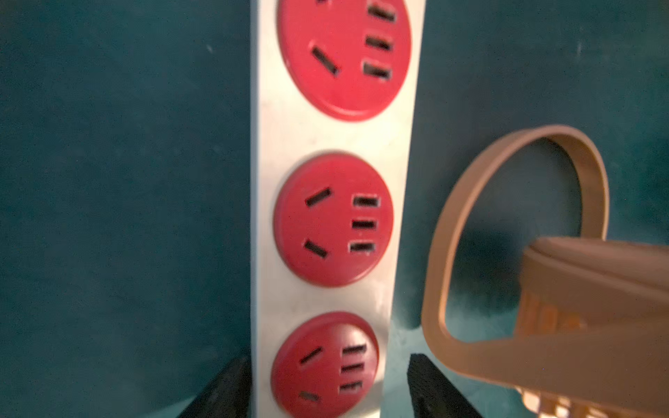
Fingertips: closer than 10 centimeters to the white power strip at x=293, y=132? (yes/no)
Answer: yes
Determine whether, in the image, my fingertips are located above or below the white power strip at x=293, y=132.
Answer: below
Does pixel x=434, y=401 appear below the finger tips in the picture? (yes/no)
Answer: yes
